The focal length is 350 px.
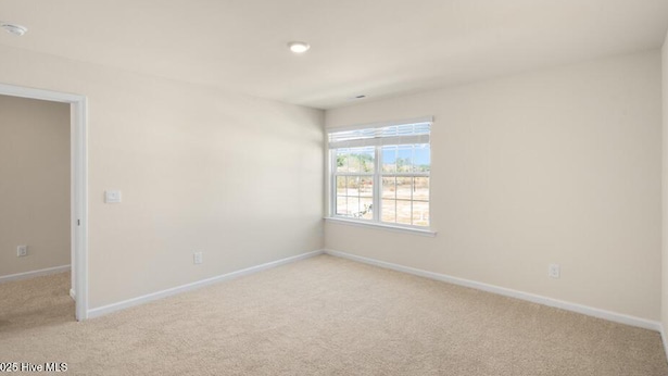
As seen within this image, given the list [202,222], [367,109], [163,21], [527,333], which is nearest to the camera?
[163,21]

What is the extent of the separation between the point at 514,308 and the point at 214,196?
3.43 meters

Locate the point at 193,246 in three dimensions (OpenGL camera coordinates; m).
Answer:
(-1.61, -0.67, -4.03)

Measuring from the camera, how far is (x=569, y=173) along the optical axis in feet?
10.9

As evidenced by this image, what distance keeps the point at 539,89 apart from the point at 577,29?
39.5 inches

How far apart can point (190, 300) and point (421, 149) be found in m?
3.22

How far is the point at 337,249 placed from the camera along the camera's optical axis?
5.49 meters

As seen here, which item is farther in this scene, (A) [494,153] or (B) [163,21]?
(A) [494,153]

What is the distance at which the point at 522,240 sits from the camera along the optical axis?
3650 mm

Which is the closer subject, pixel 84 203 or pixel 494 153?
pixel 84 203

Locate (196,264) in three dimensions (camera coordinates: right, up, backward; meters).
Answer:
(-1.59, -0.88, -4.05)

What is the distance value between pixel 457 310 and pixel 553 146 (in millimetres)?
1819

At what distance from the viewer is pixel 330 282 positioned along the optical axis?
13.9 ft

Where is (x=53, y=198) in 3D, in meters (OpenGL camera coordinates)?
(-3.62, -0.13, -4.51)

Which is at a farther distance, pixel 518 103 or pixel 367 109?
pixel 367 109

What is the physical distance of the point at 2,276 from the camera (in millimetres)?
4124

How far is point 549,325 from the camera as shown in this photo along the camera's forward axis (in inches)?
120

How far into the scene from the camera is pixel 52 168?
4492 millimetres

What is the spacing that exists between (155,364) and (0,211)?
10.9 feet

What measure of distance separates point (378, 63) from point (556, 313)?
9.29 feet

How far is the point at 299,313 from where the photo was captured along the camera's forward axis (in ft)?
10.9

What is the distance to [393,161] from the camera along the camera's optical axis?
489cm

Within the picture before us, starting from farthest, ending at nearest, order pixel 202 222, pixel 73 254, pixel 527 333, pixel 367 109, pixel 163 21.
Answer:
1. pixel 367 109
2. pixel 202 222
3. pixel 73 254
4. pixel 527 333
5. pixel 163 21
